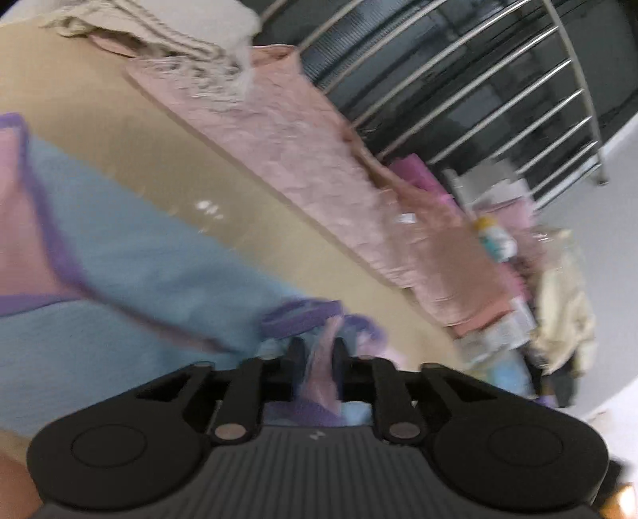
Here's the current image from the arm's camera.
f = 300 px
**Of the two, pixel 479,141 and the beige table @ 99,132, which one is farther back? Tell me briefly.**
Between pixel 479,141 and the beige table @ 99,132, the more distant from the lens is pixel 479,141.

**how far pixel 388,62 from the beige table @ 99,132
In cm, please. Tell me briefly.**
distance from pixel 388,62 to the beige table @ 99,132 is roughly 79.7 centimetres

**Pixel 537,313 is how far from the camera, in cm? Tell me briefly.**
Measured from the camera, pixel 537,313 is 55.2 centimetres away.

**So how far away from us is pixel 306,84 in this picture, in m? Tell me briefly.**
The estimated depth of pixel 306,84 from the camera is 0.661 metres.

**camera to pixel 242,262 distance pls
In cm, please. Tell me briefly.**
In this image, the depth of pixel 242,262 is roughly 21.5 centimetres.

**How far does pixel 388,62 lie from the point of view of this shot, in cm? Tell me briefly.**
Pixel 388,62 is at a depth of 68.1 centimetres.

